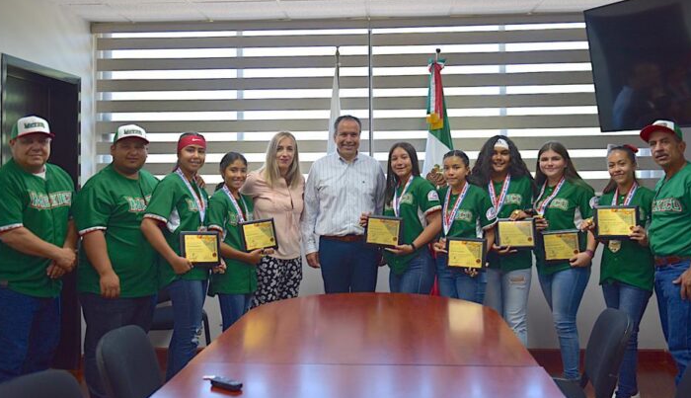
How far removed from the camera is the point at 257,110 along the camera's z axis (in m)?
5.73

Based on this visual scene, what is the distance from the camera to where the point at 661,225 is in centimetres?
364

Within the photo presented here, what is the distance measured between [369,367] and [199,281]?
1949 mm

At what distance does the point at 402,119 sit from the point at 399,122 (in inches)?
1.4

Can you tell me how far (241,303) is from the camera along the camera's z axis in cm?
401

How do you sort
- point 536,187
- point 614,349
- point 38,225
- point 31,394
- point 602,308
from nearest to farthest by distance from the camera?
1. point 31,394
2. point 614,349
3. point 38,225
4. point 536,187
5. point 602,308

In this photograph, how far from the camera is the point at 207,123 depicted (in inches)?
227

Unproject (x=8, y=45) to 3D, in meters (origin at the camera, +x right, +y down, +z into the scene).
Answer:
(-2.29, -1.04, 4.55)

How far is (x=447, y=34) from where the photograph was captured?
18.5 feet

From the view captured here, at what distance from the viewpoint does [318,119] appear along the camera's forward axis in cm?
572

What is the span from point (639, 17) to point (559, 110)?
1401mm

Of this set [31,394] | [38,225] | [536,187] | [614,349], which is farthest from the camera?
[536,187]

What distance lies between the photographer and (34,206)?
11.3 ft

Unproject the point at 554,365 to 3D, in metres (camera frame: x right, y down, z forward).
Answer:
(1.64, 1.31, 5.22)

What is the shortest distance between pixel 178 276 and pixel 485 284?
6.10 feet

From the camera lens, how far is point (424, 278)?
4185 millimetres

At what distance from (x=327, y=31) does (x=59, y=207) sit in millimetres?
2980

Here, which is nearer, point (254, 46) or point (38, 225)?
point (38, 225)

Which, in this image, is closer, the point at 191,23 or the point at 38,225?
the point at 38,225

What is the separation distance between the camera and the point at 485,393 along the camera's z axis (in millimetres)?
1826

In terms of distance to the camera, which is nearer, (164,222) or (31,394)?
(31,394)

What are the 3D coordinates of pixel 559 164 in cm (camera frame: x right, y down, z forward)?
(132, -21, 408)

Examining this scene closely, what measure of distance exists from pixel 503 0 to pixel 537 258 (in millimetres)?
2162
